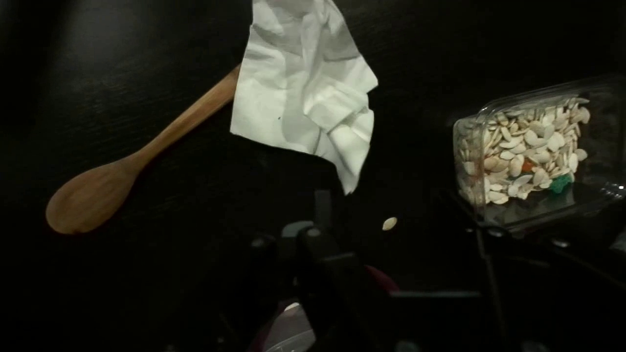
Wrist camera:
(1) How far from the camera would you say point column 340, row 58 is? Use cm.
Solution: It's roughly 34.9 cm from the lens.
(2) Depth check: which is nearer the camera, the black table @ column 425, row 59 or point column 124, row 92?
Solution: Point column 124, row 92 is nearer.
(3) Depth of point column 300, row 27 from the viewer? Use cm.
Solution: Roughly 33.1 cm.
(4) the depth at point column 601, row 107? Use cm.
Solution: About 38.1 cm from the camera.
